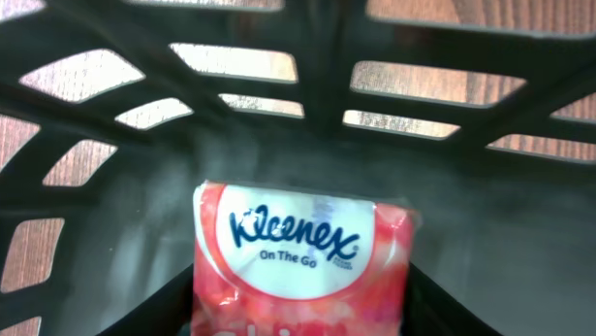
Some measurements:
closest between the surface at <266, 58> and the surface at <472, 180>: The surface at <472, 180>
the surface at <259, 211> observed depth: 71 millimeters
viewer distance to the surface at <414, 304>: 74 millimeters
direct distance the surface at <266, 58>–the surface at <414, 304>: 99 millimeters
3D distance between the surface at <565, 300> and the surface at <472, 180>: 47 millimeters
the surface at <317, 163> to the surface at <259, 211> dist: 31 millimeters
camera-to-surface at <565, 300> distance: 92 millimeters
